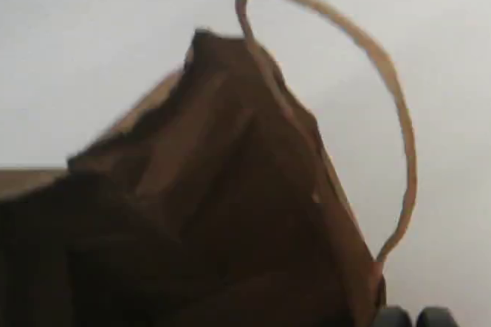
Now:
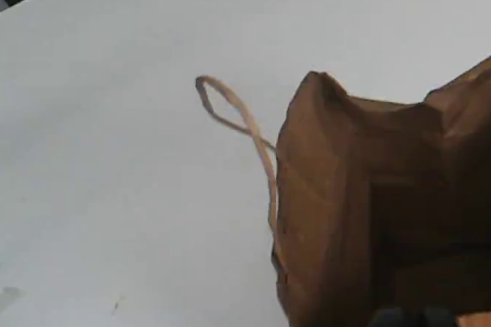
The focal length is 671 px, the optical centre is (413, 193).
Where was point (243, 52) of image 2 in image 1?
out of view
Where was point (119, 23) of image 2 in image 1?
out of view
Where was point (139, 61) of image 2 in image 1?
out of view
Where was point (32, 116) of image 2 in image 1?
out of view
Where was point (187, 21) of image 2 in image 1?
out of view
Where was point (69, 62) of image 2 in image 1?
out of view
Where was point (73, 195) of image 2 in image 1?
out of view
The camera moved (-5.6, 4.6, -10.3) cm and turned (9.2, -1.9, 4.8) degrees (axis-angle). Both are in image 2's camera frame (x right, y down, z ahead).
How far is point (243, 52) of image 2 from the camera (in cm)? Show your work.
Match in image 1: out of view, so can't triangulate
Depth ~ 80.2 cm
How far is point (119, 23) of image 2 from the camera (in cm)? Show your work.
Match in image 1: out of view, so can't triangulate
Depth ~ 86.9 cm
